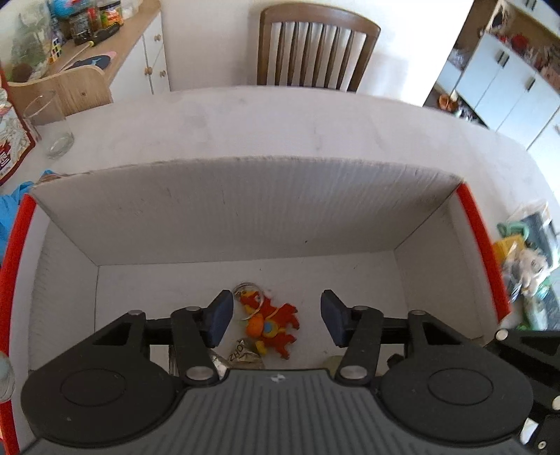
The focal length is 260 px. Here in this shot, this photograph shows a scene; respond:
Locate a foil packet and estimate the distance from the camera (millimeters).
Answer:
(241, 351), 169 millimeters

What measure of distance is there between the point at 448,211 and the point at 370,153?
0.168m

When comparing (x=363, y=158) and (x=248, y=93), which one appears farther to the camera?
(x=248, y=93)

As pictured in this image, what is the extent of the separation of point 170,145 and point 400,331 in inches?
11.14

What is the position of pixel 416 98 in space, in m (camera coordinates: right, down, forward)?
(0.764, -0.735, 1.150)

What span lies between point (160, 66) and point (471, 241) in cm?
90.5

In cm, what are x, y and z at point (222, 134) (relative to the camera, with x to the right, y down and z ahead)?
(-6.3, -11.5, 28.5)

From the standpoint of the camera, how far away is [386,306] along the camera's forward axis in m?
0.206

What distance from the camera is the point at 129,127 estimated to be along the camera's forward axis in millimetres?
279

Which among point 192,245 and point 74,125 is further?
point 74,125

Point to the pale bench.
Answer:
[297, 122]

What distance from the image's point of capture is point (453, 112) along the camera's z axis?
192.1cm

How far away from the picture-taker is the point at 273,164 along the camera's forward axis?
0.126 meters

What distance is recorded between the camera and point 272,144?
0.285 m

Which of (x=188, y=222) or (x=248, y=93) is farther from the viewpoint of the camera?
(x=248, y=93)

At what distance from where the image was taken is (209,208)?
0.149 m

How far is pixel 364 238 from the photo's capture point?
0.666 feet

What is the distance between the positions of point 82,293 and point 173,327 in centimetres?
13.8

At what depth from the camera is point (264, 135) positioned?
0.292 metres
